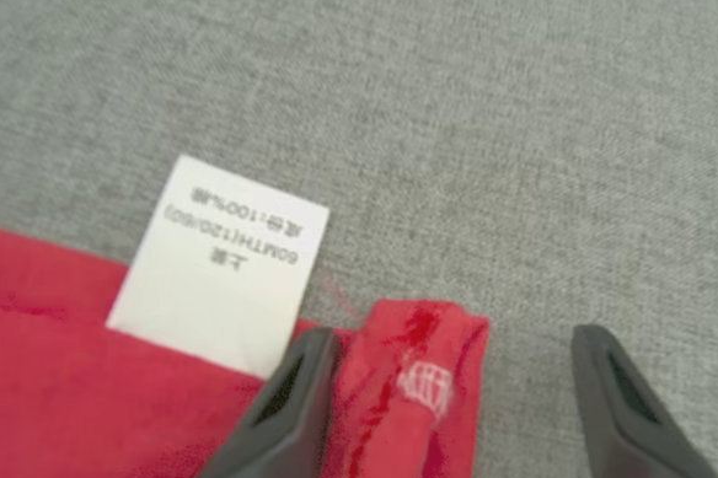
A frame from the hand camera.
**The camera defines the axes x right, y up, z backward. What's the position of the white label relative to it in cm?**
(-3.2, 0.9, -9.8)

